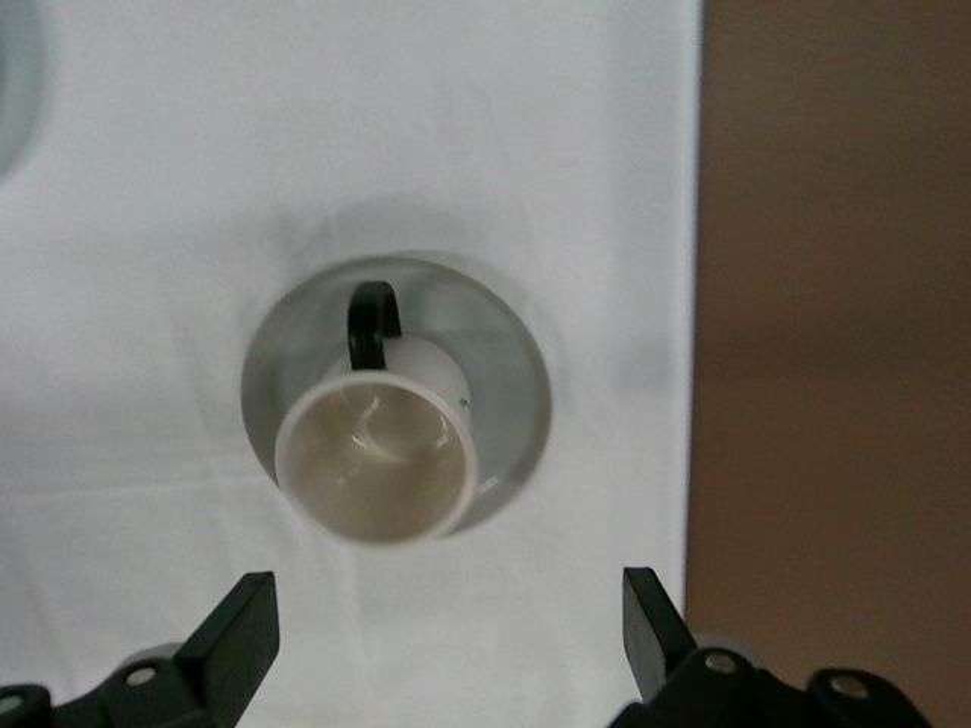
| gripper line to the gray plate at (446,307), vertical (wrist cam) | 0.073 m up. |
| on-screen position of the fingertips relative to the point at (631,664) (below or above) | Above. |
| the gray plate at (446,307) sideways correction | 0.012 m left. |
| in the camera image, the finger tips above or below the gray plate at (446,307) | Below. |
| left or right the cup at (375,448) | Left. |
